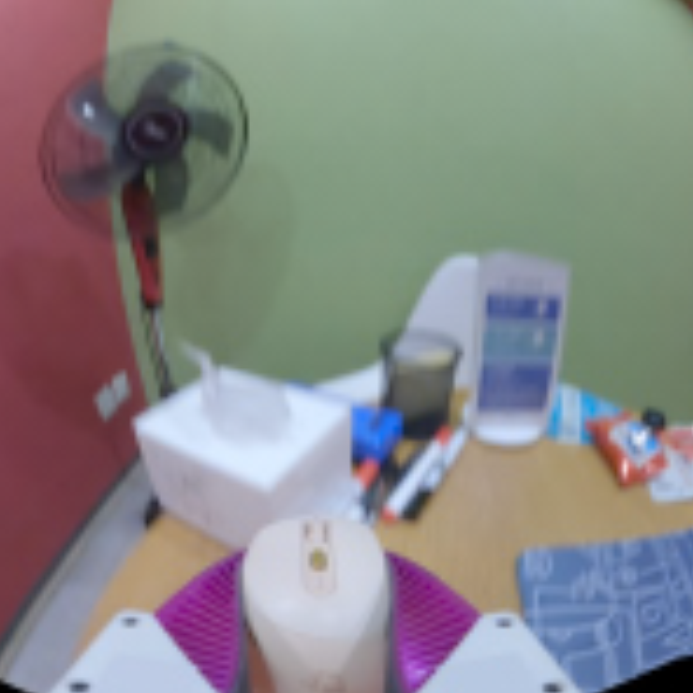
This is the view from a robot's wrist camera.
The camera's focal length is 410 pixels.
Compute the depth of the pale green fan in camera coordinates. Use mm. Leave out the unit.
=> not found
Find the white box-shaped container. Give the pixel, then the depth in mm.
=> (236, 456), 269 mm
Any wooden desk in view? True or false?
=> true
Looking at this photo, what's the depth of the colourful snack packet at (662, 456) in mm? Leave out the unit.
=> 361
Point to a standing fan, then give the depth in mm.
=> (147, 133), 621 mm
